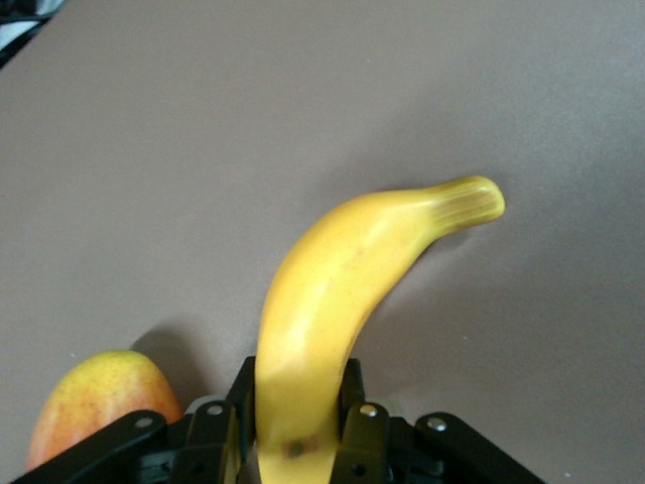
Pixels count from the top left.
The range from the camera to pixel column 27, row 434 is 200 millimetres.
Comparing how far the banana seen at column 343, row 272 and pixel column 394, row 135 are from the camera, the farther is pixel column 394, row 135.
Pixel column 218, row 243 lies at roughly 180 millimetres from the camera.
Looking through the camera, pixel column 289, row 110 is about 174 millimetres away.
